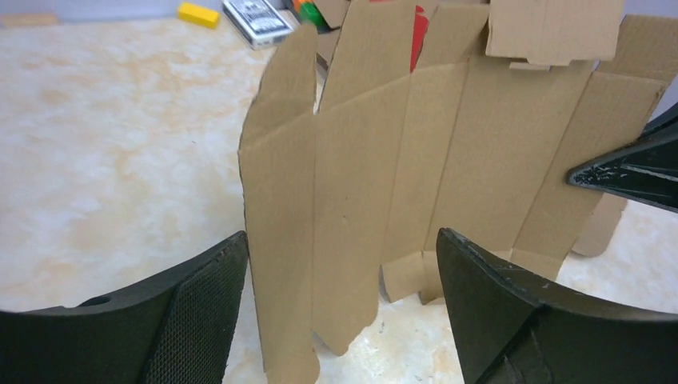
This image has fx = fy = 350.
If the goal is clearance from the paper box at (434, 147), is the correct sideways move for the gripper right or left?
left
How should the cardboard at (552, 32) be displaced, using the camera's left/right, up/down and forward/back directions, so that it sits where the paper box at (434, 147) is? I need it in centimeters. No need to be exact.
left 6 centimetres, down 6 centimetres, forward 5 centimetres
